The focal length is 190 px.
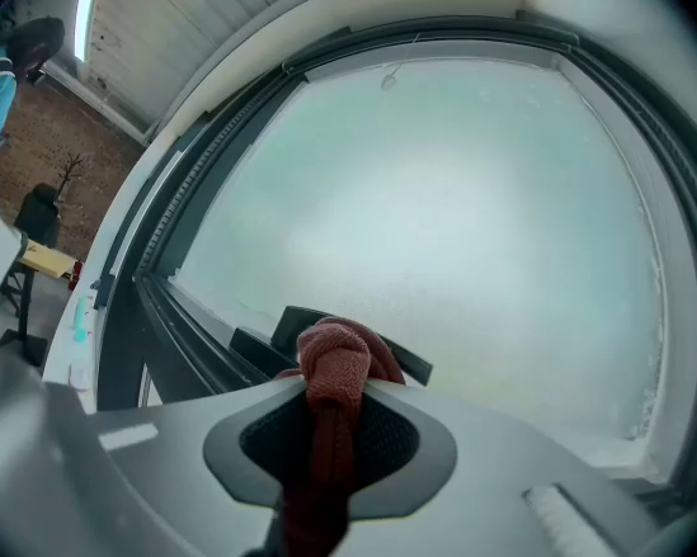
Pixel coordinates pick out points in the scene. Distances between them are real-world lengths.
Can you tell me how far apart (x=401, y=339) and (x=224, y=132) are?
1.892 ft

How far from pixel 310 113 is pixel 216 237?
0.361 meters

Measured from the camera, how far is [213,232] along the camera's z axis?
33.0cm

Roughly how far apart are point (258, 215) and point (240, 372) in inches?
9.67

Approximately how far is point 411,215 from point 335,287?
107mm

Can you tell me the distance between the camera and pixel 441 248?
166 millimetres

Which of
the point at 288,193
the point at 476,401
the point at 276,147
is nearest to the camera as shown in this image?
the point at 476,401

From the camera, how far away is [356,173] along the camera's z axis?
0.237 metres

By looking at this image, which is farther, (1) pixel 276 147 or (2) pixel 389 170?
(1) pixel 276 147

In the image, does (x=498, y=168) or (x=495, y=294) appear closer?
(x=495, y=294)

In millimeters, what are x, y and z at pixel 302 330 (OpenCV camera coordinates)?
(-36, 41, 146)

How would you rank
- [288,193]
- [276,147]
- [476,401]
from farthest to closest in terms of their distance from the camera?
[276,147]
[288,193]
[476,401]

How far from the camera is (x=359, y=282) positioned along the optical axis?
7.15 inches

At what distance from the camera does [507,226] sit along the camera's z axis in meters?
0.150

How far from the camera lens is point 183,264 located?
345 millimetres

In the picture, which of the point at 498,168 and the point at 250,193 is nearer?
the point at 498,168

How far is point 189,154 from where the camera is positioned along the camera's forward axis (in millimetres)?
326

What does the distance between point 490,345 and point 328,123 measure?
43.1 centimetres

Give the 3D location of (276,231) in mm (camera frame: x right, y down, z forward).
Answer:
(-100, -66, 252)

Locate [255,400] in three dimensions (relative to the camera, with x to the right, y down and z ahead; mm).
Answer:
(-37, 49, 64)

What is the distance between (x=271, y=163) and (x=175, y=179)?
9.38 inches

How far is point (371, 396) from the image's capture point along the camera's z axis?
7.4cm

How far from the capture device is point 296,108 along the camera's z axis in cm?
42.3
